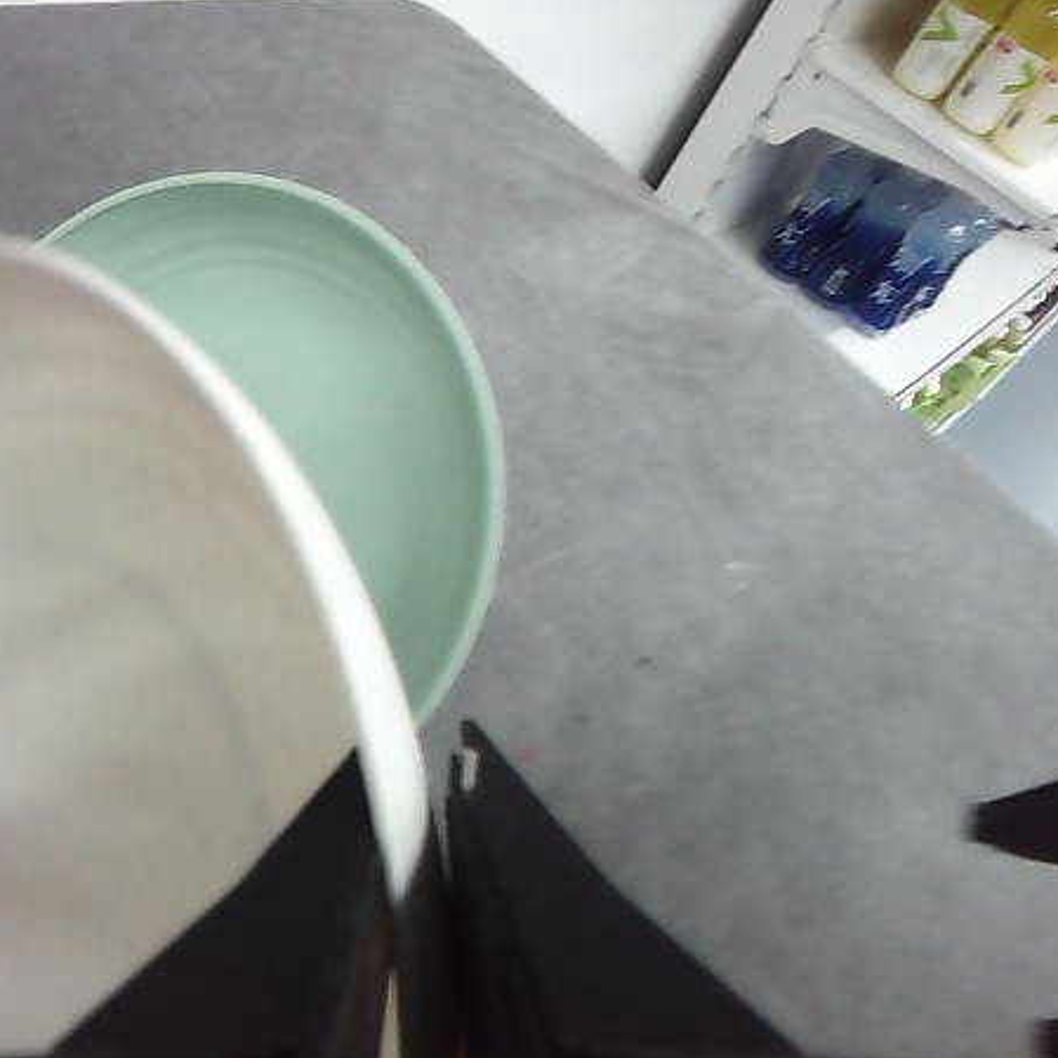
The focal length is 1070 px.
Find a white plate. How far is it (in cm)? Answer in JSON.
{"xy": [12, 639], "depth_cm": 18.6}
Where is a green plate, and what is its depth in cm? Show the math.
Location: (295, 291)
Endpoints: (174, 178), (491, 582)
Apparent size = √((491 − 174)² + (582 − 178)²) = 514 px
Actual size ≈ 15.8 cm
Depth = focal length × actual size ÷ apparent size = 1070 × 15.8 ÷ 514 = 32.9 cm
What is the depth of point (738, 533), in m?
0.592
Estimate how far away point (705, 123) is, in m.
1.383
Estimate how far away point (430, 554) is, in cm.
32.0
